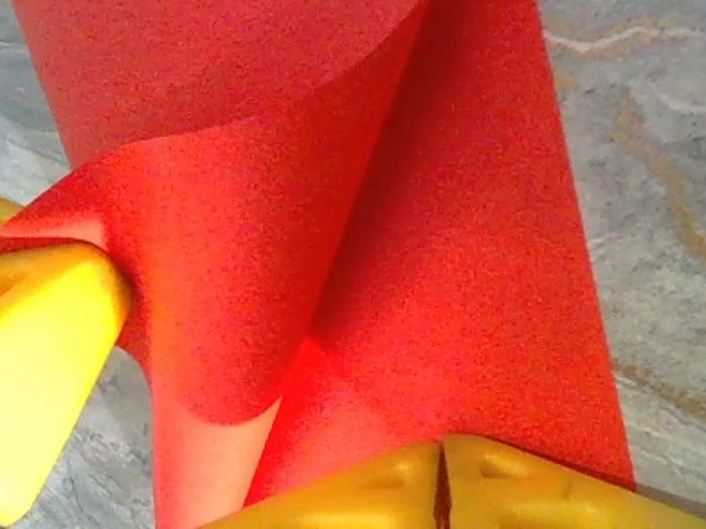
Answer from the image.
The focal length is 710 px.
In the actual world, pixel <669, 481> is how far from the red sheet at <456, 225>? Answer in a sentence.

Between pixel <669, 481> and the red sheet at <456, 225>, the distance is 3.6 cm.

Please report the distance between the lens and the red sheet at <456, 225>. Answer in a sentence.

The z-distance from the camera to the red sheet at <456, 225> is 7.9 cm.

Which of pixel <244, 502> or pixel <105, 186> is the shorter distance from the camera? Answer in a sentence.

Of pixel <244, 502> and pixel <105, 186>, the shallower in depth is pixel <105, 186>.

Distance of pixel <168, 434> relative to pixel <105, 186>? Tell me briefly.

The 3D distance between pixel <105, 186> and pixel <168, 434> comes to 4.4 cm.

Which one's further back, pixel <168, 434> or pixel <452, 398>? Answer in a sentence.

In terms of distance to the camera, between pixel <168, 434> and pixel <452, 398> the larger belongs to pixel <168, 434>.

